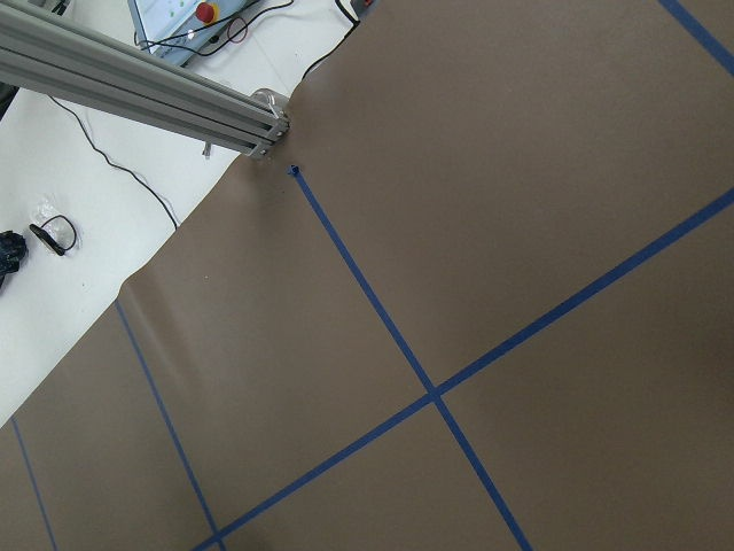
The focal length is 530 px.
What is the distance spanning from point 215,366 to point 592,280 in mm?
507

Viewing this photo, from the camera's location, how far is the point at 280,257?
68.5 centimetres

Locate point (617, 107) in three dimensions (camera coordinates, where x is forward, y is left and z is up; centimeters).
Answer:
(48.3, -22.7, 15.2)

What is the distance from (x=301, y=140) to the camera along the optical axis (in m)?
0.670

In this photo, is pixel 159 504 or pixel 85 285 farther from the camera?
pixel 85 285

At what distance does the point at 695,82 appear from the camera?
451mm

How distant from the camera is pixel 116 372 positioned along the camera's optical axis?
859mm

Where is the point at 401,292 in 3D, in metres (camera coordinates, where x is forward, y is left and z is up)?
(0.594, -0.038, -0.020)

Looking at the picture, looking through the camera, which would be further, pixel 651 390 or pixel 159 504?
pixel 159 504

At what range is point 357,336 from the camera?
624mm

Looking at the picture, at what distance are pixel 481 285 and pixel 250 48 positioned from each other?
57.9cm

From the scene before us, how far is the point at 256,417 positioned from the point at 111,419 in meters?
0.317

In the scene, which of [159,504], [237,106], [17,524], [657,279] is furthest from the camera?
[17,524]

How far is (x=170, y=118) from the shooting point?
55.5 centimetres

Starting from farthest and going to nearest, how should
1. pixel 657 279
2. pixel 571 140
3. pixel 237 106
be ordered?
pixel 237 106 → pixel 571 140 → pixel 657 279

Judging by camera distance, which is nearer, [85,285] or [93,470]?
[93,470]

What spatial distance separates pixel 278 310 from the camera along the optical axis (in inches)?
27.00

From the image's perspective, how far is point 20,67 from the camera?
1.407 feet

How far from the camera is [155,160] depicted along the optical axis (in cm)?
97.6

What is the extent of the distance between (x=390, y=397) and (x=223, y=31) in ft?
2.197

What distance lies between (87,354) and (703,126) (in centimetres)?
92.4

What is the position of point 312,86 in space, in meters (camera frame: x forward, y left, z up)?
(0.660, 0.070, 0.233)

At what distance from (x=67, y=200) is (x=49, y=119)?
0.654 ft
